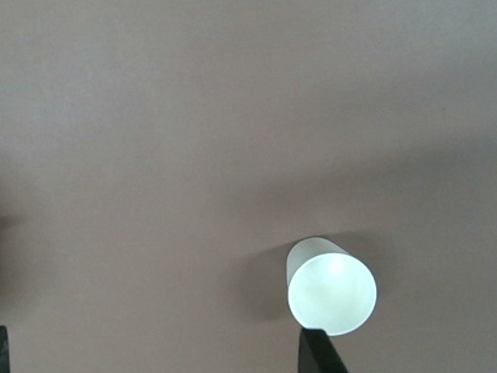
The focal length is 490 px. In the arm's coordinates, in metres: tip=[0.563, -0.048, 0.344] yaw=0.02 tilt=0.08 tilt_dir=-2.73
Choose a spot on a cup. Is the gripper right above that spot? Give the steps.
Cup: pixel (331, 287)
Where the gripper would land: (199, 188)
Offset right in the picture: about 0.117 m
Offset up in the picture: about -0.074 m
Picture right, in the arm's axes = (cos(yaw), sin(yaw)) = (cos(0.02), sin(0.02)) = (1.000, 0.020)
Picture up, in the arm's axes = (-sin(yaw), cos(yaw)) = (-0.020, 1.000)
Move = offset right * picture right + offset up * picture up = 0.117 * (1.000, 0.020) + (-0.074) * (-0.020, 1.000) = (0.118, -0.072) m
New position = tip + move = (0.563, -0.048) + (0.118, -0.072) = (0.681, -0.120) m
Length of the move = sqrt(0.118^2 + (-0.072)^2) = 0.138 m
Lined up (within 0.02 m)? 0.138 >= 0.02, so no
